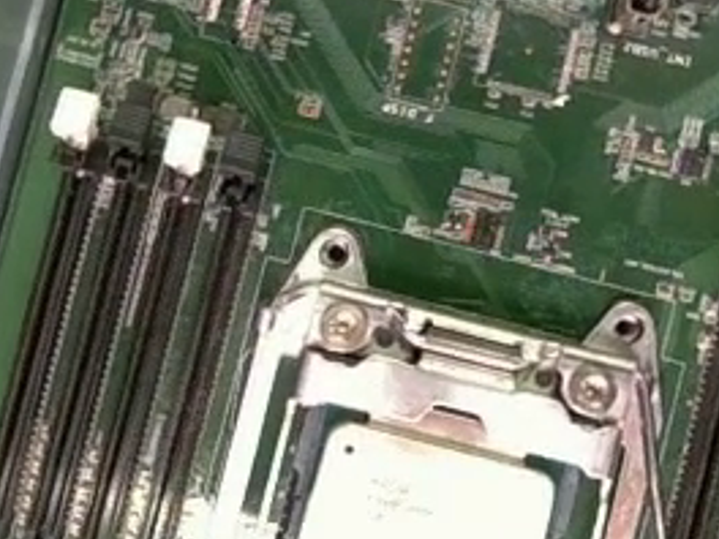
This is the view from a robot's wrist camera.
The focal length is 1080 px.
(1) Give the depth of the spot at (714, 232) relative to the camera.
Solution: 0.202 metres, roughly.
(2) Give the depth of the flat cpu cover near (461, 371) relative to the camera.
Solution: 0.197 metres, roughly.
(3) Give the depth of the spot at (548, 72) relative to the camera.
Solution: 0.201 metres, roughly.
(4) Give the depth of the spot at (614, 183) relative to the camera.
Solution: 0.202 metres, roughly.
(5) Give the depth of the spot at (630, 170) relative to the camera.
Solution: 0.202 metres, roughly.
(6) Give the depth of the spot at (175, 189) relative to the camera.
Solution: 0.194 metres, roughly.
